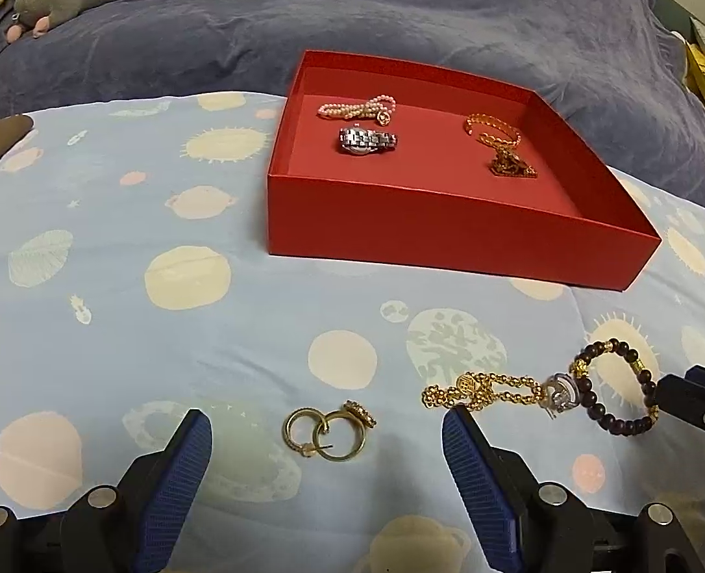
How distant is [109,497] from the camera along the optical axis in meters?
0.065

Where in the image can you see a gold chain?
(486, 392)

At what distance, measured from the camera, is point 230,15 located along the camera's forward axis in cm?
67.2

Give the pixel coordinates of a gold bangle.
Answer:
(495, 124)

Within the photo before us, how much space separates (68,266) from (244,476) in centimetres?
15.4

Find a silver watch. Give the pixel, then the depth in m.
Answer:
[367,139], 0.294 m

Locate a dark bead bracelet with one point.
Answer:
(619, 394)

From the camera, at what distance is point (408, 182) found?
28.0cm

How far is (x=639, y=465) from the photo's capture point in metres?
0.152

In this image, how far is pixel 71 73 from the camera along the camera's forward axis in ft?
2.073

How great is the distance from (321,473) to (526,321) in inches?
5.41

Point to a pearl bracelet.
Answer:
(358, 108)

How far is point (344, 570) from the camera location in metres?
0.114

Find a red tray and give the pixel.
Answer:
(444,229)

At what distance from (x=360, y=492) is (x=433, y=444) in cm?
3.7

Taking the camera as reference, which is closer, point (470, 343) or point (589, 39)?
point (470, 343)

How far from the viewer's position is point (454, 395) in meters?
0.169

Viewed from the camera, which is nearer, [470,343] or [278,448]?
[278,448]

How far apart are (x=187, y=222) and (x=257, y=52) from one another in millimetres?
625

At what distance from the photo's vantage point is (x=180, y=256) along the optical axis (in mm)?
201

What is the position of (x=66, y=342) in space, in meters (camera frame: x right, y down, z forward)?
(-0.135, 0.025, 0.154)

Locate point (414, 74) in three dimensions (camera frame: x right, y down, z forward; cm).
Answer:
(6.3, -20.9, 35.5)

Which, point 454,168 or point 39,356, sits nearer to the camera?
point 39,356
